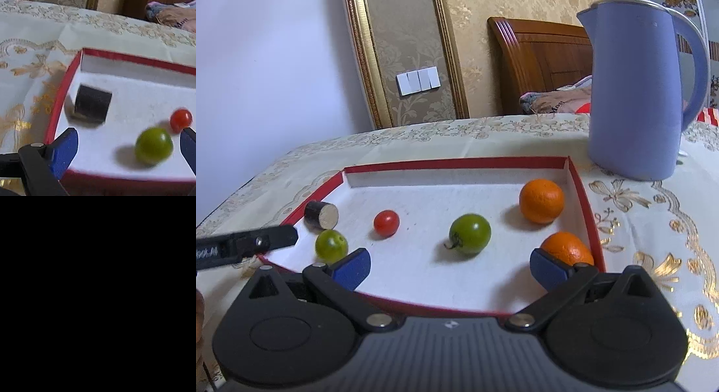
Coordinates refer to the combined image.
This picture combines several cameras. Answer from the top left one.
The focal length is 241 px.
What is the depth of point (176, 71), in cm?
34.4
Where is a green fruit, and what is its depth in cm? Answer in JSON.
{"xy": [153, 145], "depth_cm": 20.0}
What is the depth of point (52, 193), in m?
0.064
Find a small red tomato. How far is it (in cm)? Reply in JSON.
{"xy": [180, 120], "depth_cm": 25.5}
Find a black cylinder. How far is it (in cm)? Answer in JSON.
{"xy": [92, 106], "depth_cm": 23.2}
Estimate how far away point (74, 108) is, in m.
0.233
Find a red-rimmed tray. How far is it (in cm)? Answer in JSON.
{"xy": [164, 65], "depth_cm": 33.9}
